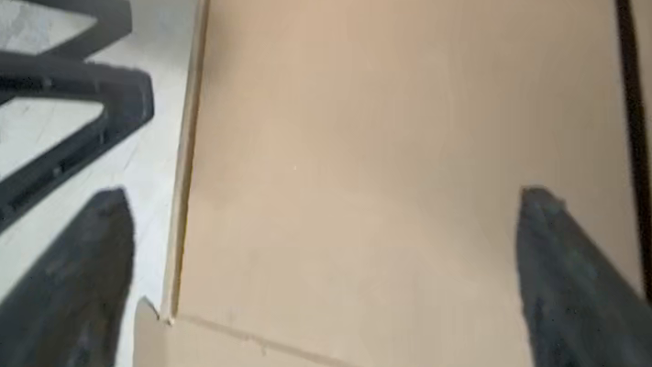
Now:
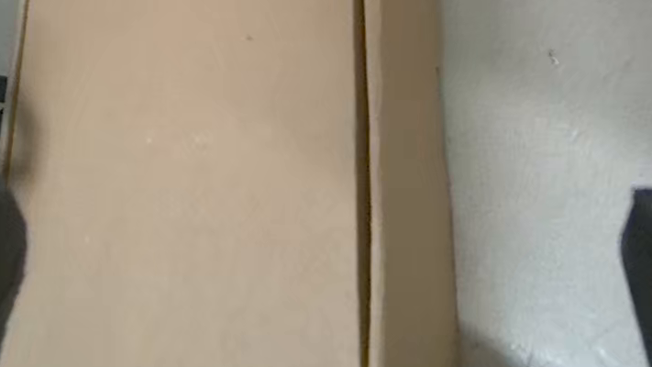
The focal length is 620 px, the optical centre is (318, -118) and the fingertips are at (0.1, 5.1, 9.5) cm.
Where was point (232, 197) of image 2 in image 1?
[468, 120]
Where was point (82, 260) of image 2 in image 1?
[289, 187]
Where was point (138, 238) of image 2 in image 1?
[355, 164]
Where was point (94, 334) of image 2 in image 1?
[306, 261]
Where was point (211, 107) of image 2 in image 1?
[436, 34]
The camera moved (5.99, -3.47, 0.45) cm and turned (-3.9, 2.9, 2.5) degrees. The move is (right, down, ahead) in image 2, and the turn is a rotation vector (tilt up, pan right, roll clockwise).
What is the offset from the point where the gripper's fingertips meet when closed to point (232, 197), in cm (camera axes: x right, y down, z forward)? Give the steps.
In image 1: (468, 120)
Lens distortion: small
Without the rotation = (468, 120) rotated by (3.9, -2.9, -2.5) degrees = (441, 65)
Shift in x = 441 - 232 = 209 px
Pixels from centre = 441 - 318 = 123 px
Depth = (focal length * move right - pixels from centre * move ahead) / shift = (620 * 5.99 - 123 * 0.45) / 209 = (3713.8 - 55.35) / 209 = 3658.45 / 209 = 17.5 cm
Right of the camera ~ -2.4 cm
Down from the camera ~ 8.3 cm
Offset = (right, down, depth) - fingertips = (-2.4, 8.3, 17.5) - (0.1, 5.1, 9.5) = (-2.5, 3.2, 8.0) cm
Between the fingers? no
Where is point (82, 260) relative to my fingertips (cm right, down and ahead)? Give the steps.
In image 1: (289, 187)
Lens distortion: small
Without the rotation = (289, 187) rotated by (3.9, -2.9, -2.5) degrees = (271, 139)
Shift in x = 271 - 82 = 189 px
Pixels from centre = 271 - 318 = -47 px
Depth = (focal length * move right - pixels from centre * move ahead) / shift = (620 * 5.99 - (-47) * 0.45) / 189 = (3713.8 - (-21.15)) / 189 = 3734.95 / 189 = 19.8 cm
Right of the camera ~ -7.5 cm
Down from the camera ~ 11.3 cm
Offset = (right, down, depth) - fingertips = (-7.5, 11.3, 19.8) - (0.1, 5.1, 9.5) = (-7.6, 6.2, 10.3) cm
Between the fingers? no
